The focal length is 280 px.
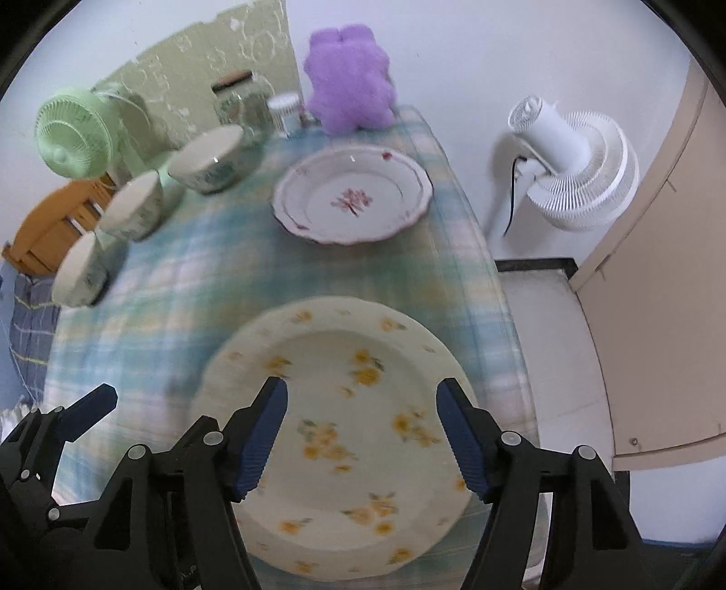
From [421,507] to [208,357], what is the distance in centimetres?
22.6

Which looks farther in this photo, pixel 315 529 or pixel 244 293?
pixel 244 293

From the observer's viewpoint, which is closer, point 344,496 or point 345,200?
point 344,496

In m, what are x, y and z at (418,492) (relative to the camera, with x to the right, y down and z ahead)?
(0.039, 0.123, 0.158)

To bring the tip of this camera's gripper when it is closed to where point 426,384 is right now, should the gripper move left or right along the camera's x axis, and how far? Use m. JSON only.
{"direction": "right", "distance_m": 0.044}

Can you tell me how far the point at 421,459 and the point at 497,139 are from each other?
694 mm

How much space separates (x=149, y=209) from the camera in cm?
29.4

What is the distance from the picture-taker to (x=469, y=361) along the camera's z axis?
222mm

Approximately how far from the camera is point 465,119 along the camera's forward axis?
48.7 cm

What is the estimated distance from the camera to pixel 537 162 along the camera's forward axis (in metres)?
0.409

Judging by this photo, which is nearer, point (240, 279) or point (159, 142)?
point (240, 279)

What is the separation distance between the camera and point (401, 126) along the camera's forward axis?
39.9 centimetres

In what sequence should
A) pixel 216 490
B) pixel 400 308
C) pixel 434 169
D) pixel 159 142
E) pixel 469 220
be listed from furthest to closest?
pixel 159 142 > pixel 434 169 > pixel 469 220 > pixel 400 308 > pixel 216 490

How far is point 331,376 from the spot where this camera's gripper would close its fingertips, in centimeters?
8.2

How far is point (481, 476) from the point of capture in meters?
0.066

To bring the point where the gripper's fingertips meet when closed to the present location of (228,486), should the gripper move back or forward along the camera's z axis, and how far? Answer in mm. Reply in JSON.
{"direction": "back", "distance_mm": 70}

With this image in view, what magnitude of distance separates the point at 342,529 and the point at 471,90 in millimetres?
713

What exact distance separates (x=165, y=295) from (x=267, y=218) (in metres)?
0.159

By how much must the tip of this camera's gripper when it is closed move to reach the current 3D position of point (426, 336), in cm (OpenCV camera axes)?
(4.4, -1.8, 6.2)

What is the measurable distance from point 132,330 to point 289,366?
23.8 centimetres

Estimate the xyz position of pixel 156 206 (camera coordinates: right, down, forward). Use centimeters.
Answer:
(-30.0, -15.2, 30.8)

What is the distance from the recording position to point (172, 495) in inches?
2.41

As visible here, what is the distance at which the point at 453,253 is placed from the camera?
27.3cm

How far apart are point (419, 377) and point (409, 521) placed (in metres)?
0.103

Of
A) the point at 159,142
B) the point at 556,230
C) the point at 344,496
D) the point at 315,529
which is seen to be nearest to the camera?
the point at 315,529

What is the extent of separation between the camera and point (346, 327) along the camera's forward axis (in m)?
0.202

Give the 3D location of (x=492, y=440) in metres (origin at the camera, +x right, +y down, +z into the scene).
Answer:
(0.041, 0.041, 0.074)
